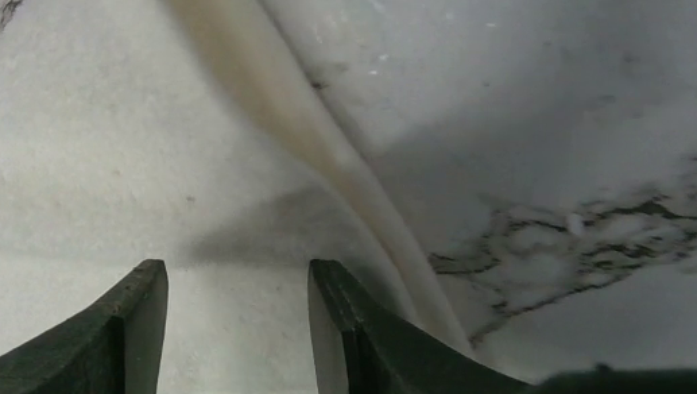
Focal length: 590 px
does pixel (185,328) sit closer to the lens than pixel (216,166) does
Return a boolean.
false
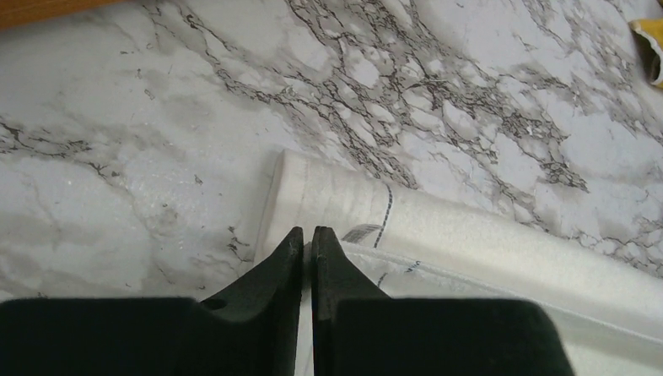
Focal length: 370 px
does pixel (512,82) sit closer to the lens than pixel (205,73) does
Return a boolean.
false
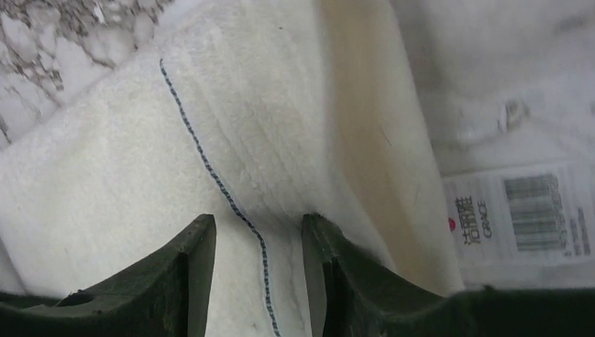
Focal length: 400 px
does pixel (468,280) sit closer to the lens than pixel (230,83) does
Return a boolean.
true
